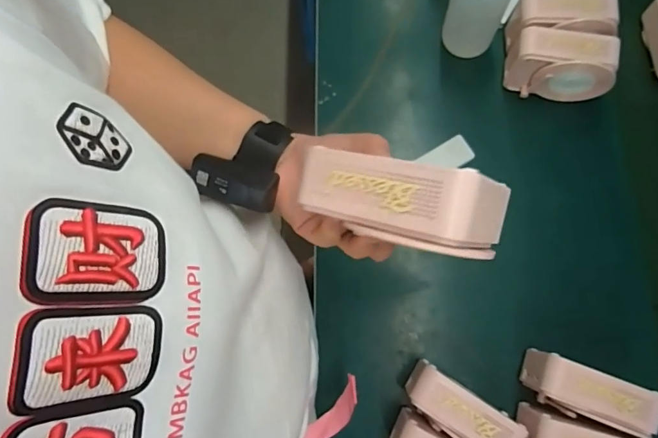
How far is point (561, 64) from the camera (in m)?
0.606
